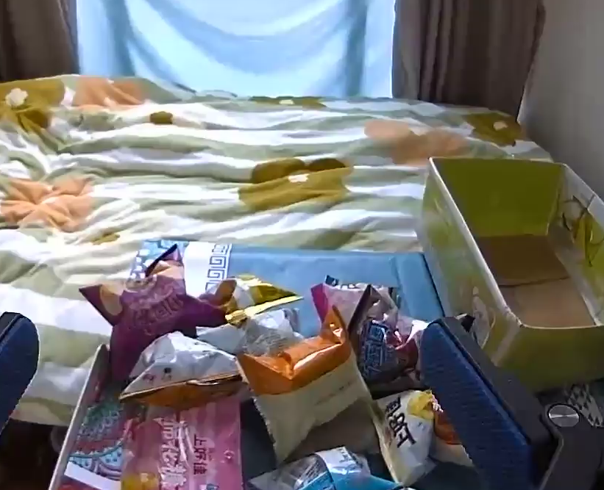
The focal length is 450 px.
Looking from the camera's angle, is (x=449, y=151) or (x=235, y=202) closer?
(x=235, y=202)

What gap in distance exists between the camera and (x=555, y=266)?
0.606 meters

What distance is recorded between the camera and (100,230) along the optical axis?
91.4cm

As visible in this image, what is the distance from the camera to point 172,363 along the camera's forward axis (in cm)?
37.5

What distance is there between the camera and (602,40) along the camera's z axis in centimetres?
101.2

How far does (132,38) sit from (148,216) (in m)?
0.874

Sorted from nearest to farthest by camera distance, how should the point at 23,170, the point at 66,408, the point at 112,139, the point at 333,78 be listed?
the point at 66,408 → the point at 23,170 → the point at 112,139 → the point at 333,78

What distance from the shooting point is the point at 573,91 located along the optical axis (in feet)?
3.994

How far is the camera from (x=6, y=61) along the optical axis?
1264mm

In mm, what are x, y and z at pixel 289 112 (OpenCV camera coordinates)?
(-33, -396, 1317)

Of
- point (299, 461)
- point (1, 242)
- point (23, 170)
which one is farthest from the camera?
point (23, 170)

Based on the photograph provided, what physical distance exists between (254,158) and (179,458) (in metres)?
0.896

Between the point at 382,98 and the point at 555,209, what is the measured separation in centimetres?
105.7

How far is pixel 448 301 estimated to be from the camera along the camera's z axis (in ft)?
1.689

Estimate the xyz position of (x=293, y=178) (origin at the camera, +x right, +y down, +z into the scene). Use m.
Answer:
(-0.019, -0.161, 1.082)

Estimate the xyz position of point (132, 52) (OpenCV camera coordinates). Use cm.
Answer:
(-61.2, -70.3, 146.2)

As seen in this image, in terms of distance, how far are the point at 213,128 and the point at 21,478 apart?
111.8 cm

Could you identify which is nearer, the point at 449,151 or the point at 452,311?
the point at 452,311

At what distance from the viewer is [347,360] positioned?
37.3cm

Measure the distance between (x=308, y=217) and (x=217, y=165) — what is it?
11.75 inches

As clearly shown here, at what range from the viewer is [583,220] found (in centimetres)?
56.6

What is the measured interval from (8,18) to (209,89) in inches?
31.82
